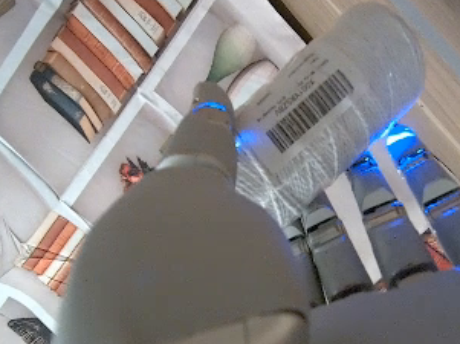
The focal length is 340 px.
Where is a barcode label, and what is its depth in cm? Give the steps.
Pixel: (335, 89)
Endpoints: (274, 143), (347, 78)
Apparent size = sqrt((347 - 274)^2 + (143 - 78)^2) = 98 px
Real size ≈ 3.4 cm
Distance from the camera = focal length * real size / apparent size = 340 * 3.4 / 98 = 11.8 cm
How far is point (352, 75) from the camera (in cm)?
12.0
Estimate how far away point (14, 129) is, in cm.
48.5
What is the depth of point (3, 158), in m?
0.492
